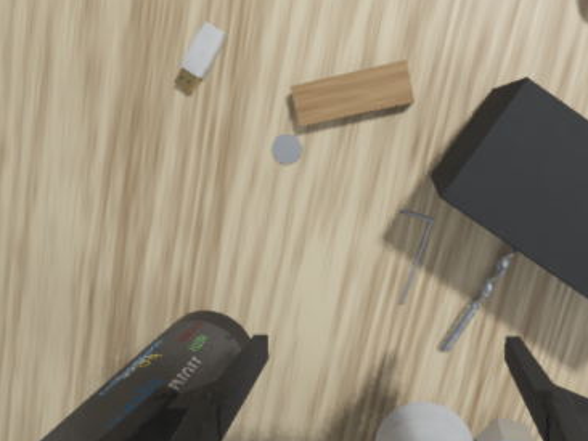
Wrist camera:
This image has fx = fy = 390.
The camera sees the block @ 352,93 at a depth of 0.23 m.
The hex key @ 420,250 appears at a camera distance of 0.26 m.
Comparing the spot at pixel 558,382 with the spot at pixel 89,90, the nearer to the camera is the spot at pixel 558,382.
In camera coordinates, the coin @ 286,148 has a depth of 0.27 m.
The estimated depth of the spot at pixel 140,263 from the camera is 0.32 m.
